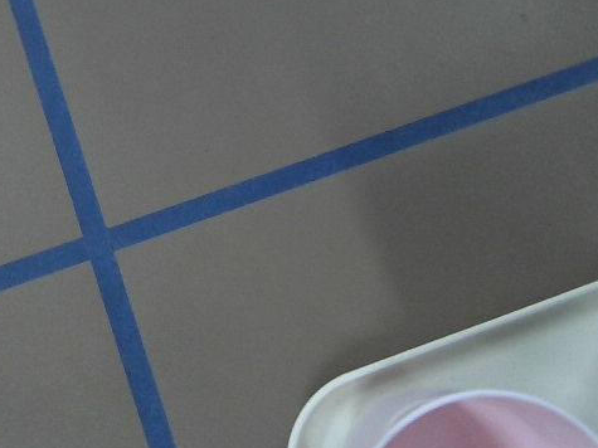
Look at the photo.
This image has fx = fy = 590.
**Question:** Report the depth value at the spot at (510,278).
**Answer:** Roughly 242 millimetres

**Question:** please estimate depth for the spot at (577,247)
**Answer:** Roughly 244 millimetres

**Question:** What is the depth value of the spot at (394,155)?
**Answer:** Roughly 249 millimetres

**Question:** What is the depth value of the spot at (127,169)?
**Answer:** Roughly 248 millimetres

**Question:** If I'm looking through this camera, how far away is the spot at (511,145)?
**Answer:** Roughly 250 millimetres

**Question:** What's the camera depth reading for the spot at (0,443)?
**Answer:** Roughly 234 millimetres

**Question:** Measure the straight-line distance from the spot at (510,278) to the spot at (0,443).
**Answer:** Roughly 216 millimetres

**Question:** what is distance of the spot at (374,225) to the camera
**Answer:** Roughly 245 millimetres

